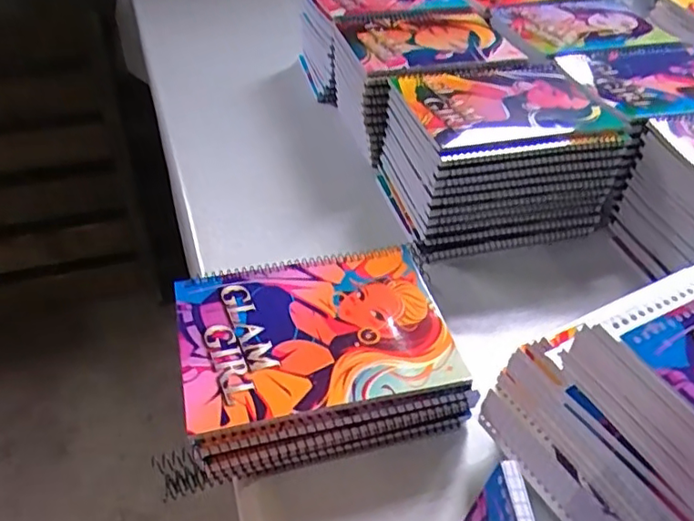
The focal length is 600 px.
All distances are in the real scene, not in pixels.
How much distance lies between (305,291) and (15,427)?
44.82 inches

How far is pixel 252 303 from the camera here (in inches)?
18.31

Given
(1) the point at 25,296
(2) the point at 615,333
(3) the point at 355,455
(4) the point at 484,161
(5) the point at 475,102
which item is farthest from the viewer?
(1) the point at 25,296

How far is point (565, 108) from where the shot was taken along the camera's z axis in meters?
0.602

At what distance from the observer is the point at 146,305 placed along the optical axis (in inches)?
59.36

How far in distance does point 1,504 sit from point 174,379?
0.399m

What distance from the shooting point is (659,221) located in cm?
58.8

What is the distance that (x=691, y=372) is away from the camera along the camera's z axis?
286 mm

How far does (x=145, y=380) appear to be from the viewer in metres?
1.371

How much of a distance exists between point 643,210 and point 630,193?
22 millimetres

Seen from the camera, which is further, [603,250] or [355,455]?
[603,250]

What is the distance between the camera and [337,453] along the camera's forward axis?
42.7 centimetres

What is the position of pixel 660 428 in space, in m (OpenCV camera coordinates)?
(0.150, 0.080, 0.287)

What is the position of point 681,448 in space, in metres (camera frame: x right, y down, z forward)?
(0.156, 0.088, 0.279)

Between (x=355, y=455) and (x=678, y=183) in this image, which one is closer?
(x=355, y=455)

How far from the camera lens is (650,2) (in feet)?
3.057

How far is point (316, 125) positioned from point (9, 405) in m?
1.006

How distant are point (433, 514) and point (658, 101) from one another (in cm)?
47.7

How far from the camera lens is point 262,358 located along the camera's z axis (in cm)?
42.6

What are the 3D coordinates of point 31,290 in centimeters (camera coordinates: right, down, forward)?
(-78.0, 7.3, 148.0)

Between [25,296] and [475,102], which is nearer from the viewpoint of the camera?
[475,102]

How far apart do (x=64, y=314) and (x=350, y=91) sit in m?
1.079

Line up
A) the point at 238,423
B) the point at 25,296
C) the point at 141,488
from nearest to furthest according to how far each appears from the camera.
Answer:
the point at 238,423 < the point at 141,488 < the point at 25,296
